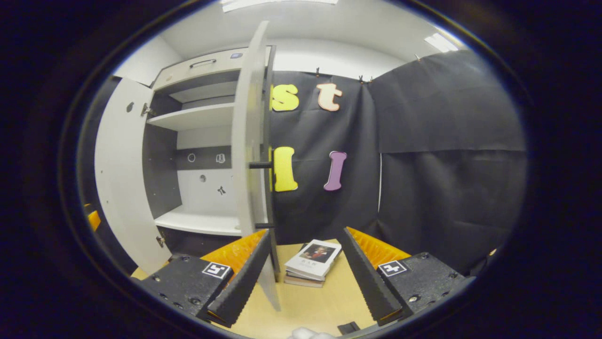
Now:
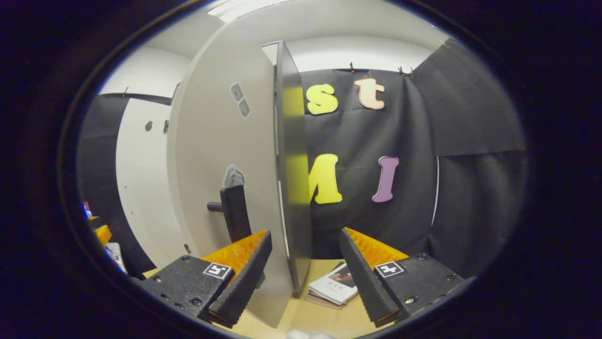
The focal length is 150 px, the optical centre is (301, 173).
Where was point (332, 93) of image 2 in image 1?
[295, 93]
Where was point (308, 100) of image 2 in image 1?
[273, 98]
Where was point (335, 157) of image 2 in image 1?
[291, 150]
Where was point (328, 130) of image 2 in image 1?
[287, 125]
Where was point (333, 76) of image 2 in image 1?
[299, 78]
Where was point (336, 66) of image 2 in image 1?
[304, 69]
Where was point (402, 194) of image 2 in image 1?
[350, 184]
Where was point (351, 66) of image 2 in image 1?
[317, 70]
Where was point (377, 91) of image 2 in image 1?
[335, 95]
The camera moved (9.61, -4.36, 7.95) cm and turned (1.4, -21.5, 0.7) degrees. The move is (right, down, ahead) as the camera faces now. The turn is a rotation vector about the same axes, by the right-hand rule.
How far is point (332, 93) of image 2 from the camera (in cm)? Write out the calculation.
Same point in image 1: (295, 93)
Lens distortion: too large to triangulate
Depth ≈ 80.1 cm
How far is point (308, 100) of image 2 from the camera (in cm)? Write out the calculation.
Same point in image 1: (273, 98)
Lens distortion: too large to triangulate
Depth ≈ 83.2 cm
